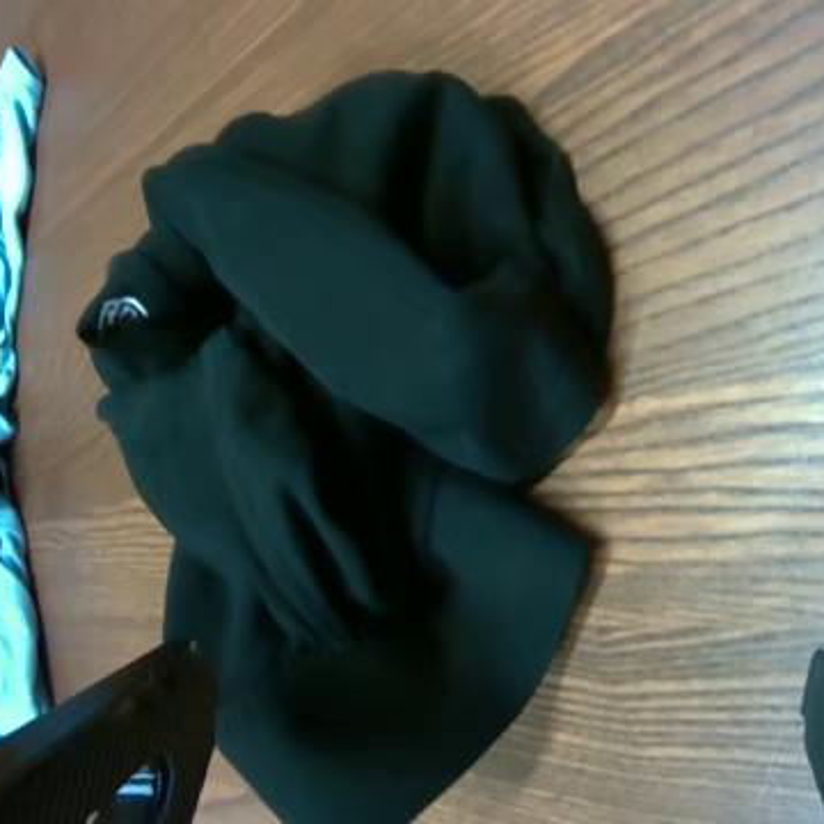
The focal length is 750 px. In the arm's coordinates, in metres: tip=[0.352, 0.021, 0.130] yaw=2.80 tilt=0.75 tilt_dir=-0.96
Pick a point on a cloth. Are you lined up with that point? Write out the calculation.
Cloth: at (344, 323)
Spot straight below the gripper: (817, 525)
Offset right in the image ~ -0.115 m
Offset up in the image ~ 0.058 m
Image right, in the arm's axes = (cos(yaw), sin(yaw)) = (cos(2.80), sin(2.80)) = (-0.942, 0.335)
Image up, in the arm's axes = (-sin(yaw), cos(yaw)) = (-0.335, -0.942)
Move = offset right * image right + offset up * image up = -0.115 * (-0.942, 0.335) + 0.058 * (-0.335, -0.942) = (0.089, -0.093) m
Goal = tip + move = (0.352, 0.021) + (0.089, -0.093) = (0.441, -0.072) m
Distance to move = sqrt(0.089**2 + (-0.093)**2) = 0.129 m
Lined up (within 0.02 m)? 0.129 >= 0.02, so no
